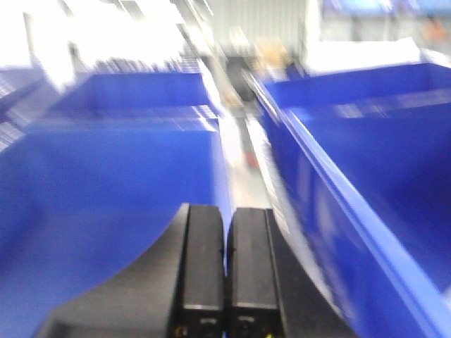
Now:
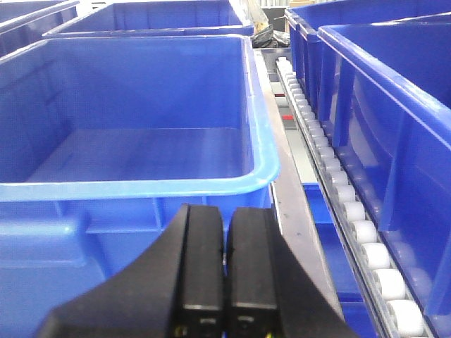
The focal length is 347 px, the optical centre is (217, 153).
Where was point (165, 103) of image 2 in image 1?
[139, 188]
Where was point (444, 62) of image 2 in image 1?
[401, 148]
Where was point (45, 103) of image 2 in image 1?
[15, 196]
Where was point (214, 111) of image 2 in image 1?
[188, 196]
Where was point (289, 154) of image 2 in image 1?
hidden
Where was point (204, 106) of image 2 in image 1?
[177, 191]
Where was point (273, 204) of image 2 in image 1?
hidden
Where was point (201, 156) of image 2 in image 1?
hidden
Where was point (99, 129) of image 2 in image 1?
[70, 214]
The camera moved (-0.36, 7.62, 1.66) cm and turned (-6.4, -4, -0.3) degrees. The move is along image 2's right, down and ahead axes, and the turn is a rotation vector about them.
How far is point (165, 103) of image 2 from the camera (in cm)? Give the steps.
Same point in image 1: (139, 188)
Lens distortion: small
With the camera's turn undone = (139, 188) rotated by (6.4, 4, 0.3) degrees = (164, 149)
Disparity in y = 149 − 103 = 46 px
Pixels from centre = 149 − 153 = -4 px
Depth = (focal length × move down − pixels from centre × move ahead) / disparity = (347 × 7.62 − (-4) × 1.66) / 46 = (2644.14 − (-6.64)) / 46 = 2650.78 / 46 = 57.6 cm
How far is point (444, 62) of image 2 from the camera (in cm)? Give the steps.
Same point in image 1: (401, 148)
Lens distortion: small
With the camera's turn undone = (401, 148) rotated by (6.4, 4, 0.3) degrees = (435, 109)
Disparity in y = 109 − 62 = 47 px
Pixels from centre = 109 − 153 = -44 px
Depth = (focal length × move down − pixels from centre × move ahead) / disparity = (347 × 7.62 − (-44) × 1.66) / 47 = (2644.14 − (-73.04)) / 47 = 2717.18 / 47 = 57.8 cm
